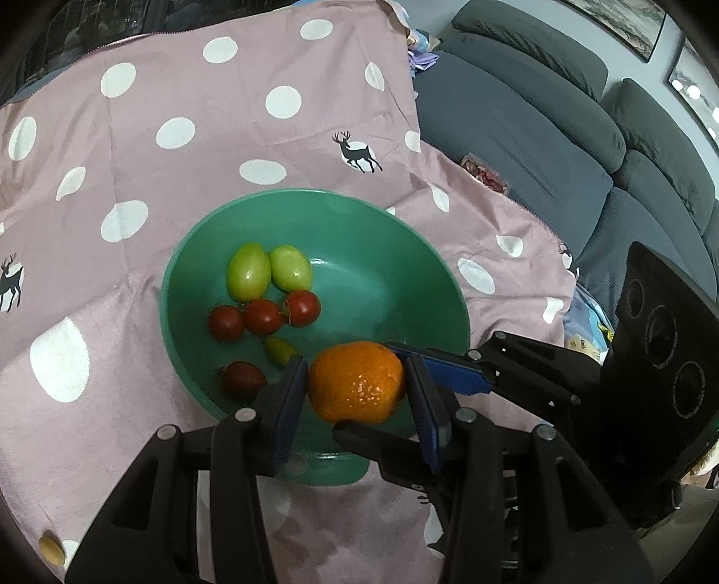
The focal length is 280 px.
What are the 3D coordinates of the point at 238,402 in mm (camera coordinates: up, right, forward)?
(-76, -85, 167)

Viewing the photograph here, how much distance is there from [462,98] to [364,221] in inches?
23.68

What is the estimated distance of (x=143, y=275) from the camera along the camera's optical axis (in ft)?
0.565

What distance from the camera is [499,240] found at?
0.519m

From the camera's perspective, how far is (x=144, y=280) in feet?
0.561

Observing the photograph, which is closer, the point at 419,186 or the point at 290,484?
the point at 290,484

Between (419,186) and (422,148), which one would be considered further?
(422,148)

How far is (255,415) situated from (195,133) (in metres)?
0.463

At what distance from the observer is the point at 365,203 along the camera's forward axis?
23.8cm

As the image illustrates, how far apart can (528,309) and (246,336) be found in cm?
39.0

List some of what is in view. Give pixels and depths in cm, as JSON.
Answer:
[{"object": "green bowl", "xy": [405, 252], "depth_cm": 24.4}, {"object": "dark red tomato", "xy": [243, 380], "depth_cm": 16.9}, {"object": "grey sofa", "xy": [562, 135], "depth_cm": 52.1}, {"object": "pink polka-dot cloth", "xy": [202, 148], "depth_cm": 33.3}, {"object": "small green tomato", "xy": [280, 351], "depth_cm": 19.7}]

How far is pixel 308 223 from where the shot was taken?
245 millimetres

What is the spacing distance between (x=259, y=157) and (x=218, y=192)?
112mm

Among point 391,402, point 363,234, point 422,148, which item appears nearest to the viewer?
point 391,402

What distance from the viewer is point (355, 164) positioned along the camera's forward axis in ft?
1.521

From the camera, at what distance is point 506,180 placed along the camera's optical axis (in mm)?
533

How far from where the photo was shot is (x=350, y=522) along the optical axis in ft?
0.427

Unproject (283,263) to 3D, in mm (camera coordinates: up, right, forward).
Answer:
(26, -67, 232)
